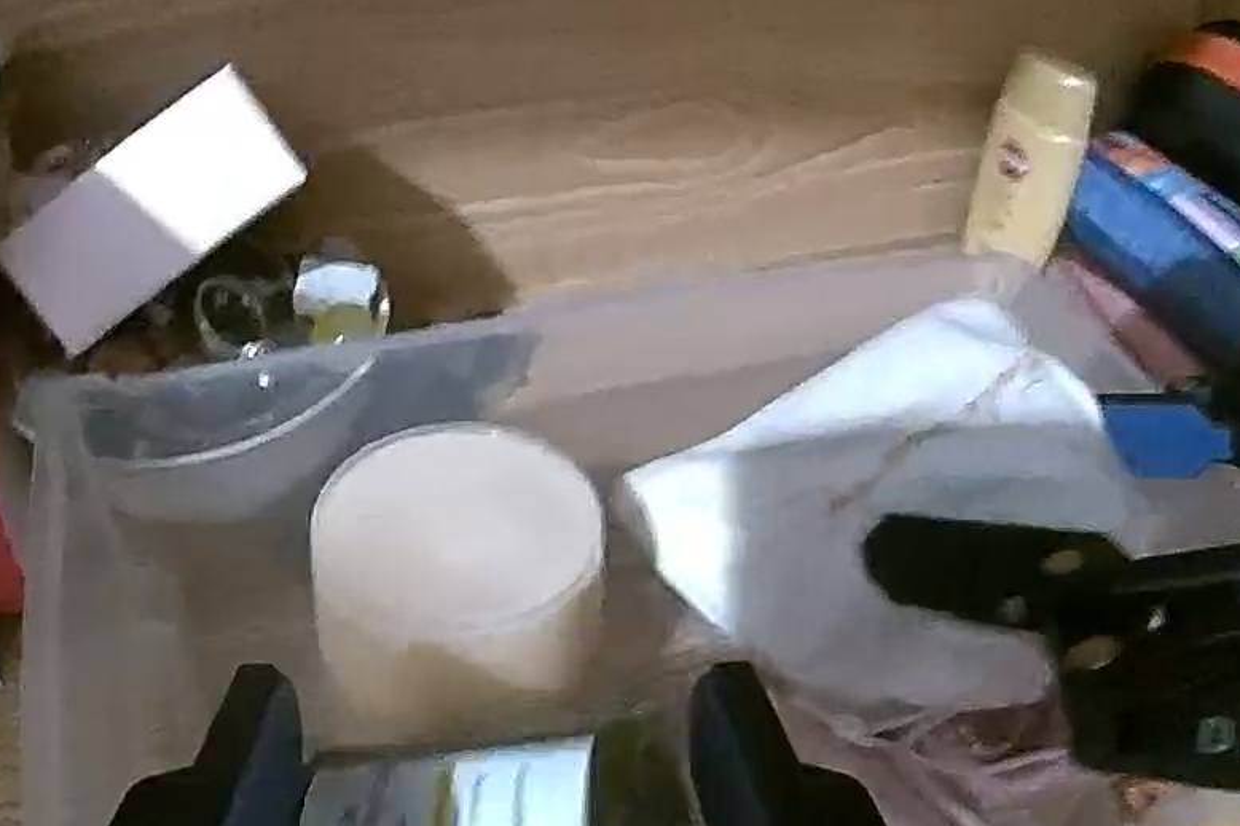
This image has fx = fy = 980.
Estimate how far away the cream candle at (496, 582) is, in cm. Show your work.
Actual size ≈ 5.0 cm
Endpoints: (313, 595), (604, 575)
Apparent size = √((604 − 313)² + (595 − 575)²) = 292 px
Depth = focal length × actual size ÷ apparent size = 980 × 5.0 ÷ 292 = 16.8 cm
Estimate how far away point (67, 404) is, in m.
0.187
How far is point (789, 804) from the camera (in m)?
0.087
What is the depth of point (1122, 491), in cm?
17.3
